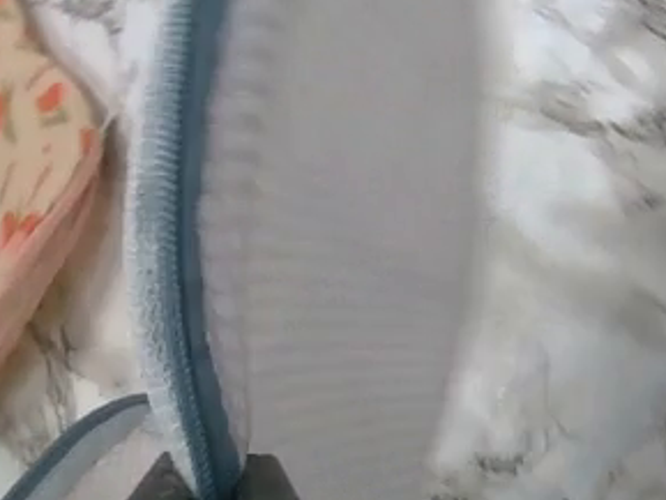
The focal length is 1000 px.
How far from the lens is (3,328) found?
16.71 inches

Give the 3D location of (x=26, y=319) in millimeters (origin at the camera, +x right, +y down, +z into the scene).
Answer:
(-134, 30, 426)

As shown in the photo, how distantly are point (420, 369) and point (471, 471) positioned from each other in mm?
86

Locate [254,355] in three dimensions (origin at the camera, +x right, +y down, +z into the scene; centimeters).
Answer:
(-1.3, 1.7, 16.0)

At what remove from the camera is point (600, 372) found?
0.910 ft

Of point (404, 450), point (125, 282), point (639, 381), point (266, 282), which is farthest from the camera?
point (125, 282)

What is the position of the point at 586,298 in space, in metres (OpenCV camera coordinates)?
(0.071, 0.014, 0.287)

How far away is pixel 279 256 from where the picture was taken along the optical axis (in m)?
0.170

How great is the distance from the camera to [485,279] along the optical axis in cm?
31.1

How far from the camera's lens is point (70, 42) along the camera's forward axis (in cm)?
52.4

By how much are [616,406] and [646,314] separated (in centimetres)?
2.6

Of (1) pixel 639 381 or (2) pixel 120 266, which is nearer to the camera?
(1) pixel 639 381

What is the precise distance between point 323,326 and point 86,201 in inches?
10.86

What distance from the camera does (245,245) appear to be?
16.0 cm

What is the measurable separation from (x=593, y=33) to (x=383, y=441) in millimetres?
167

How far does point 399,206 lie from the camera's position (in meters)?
0.210

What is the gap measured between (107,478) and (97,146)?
213mm

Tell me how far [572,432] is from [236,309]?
0.150 metres

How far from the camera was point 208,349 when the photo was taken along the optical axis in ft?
0.481

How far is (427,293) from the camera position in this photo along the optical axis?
222 millimetres

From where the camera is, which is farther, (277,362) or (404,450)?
(404,450)

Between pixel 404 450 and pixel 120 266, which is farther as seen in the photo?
pixel 120 266

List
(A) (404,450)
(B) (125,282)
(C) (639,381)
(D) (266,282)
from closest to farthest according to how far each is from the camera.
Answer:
1. (D) (266,282)
2. (A) (404,450)
3. (C) (639,381)
4. (B) (125,282)
